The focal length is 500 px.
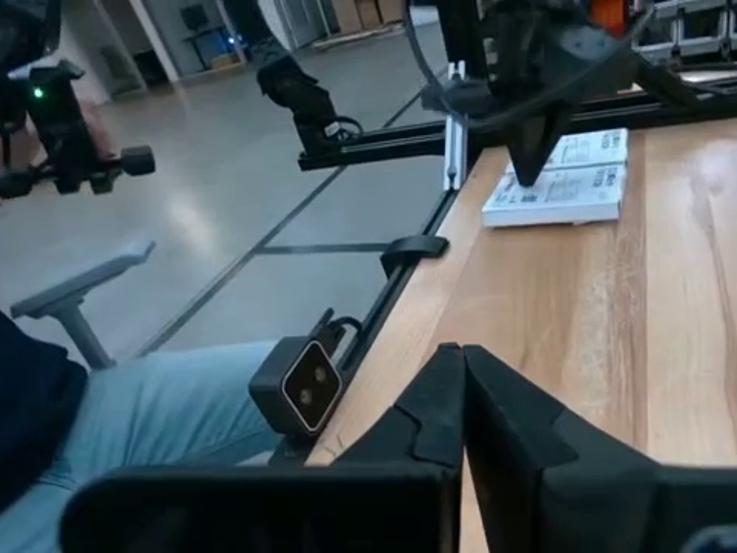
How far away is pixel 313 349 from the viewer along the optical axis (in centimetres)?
31.0

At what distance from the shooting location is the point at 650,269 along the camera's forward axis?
1.106 ft

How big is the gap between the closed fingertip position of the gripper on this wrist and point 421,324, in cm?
26.3

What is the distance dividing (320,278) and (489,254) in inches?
69.07

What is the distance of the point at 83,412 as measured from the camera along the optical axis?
2.046 ft

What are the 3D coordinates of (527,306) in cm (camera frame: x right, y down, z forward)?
(11.3, 2.1, 34.7)

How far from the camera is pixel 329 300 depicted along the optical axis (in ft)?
6.503

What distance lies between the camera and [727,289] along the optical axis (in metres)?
0.299

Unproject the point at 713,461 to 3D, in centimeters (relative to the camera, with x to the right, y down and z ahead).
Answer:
(16.1, 8.6, 21.8)

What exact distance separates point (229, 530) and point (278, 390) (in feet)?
0.834

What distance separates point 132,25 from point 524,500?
6.741 m

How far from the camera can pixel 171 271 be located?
269.7 centimetres

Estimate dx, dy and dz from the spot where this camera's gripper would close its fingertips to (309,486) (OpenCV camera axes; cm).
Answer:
(-2.4, -0.4, -7.2)

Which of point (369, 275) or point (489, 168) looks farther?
point (369, 275)

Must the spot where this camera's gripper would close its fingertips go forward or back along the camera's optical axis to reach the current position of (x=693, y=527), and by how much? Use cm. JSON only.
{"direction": "back", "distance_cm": 7.4}

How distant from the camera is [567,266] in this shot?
0.371 metres

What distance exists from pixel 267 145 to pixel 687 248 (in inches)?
162.22

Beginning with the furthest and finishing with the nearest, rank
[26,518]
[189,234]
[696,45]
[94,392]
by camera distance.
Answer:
[189,234] → [696,45] → [94,392] → [26,518]

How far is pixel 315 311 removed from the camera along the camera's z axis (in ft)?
6.381

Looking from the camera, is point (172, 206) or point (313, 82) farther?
point (172, 206)

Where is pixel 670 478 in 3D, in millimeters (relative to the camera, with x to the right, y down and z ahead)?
(21, 14, 33)

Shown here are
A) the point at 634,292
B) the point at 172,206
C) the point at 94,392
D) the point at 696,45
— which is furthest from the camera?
the point at 172,206

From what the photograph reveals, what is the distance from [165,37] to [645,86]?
6295 millimetres

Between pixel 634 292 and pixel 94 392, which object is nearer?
pixel 634 292

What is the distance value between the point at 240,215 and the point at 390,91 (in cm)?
172.7

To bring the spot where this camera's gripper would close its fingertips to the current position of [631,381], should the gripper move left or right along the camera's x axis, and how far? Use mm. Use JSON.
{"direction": "right", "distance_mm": 129}

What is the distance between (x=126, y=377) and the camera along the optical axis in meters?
0.666
